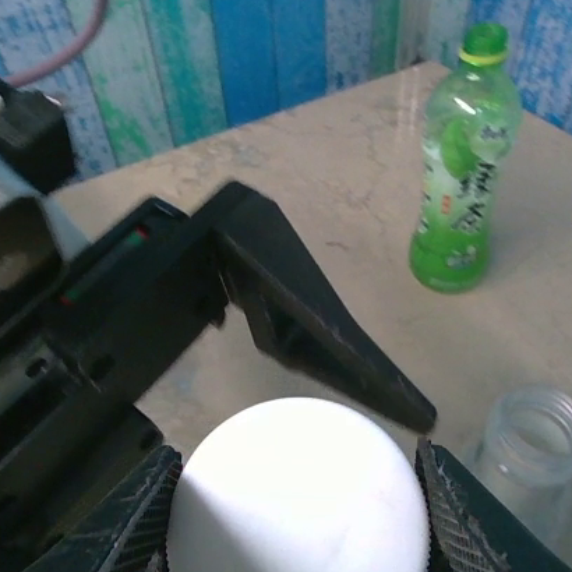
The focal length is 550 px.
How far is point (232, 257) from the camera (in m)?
0.158
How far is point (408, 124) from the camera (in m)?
0.679
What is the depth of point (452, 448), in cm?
38.6
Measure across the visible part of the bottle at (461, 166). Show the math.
Real size: about 21.4 cm
Edge pixels: (433, 288), (494, 24)
Size in the image = sqrt((494 - 433)^2 + (288 - 24)^2) = 271 px
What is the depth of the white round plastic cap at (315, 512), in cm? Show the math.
Real size: about 3.7 cm
Edge pixels: (172, 512), (426, 512)
Size in the image = 426 - 172 = 254 px
Depth = focal length * real size / size in the image = 550 * 3.7 / 254 = 8.0 cm
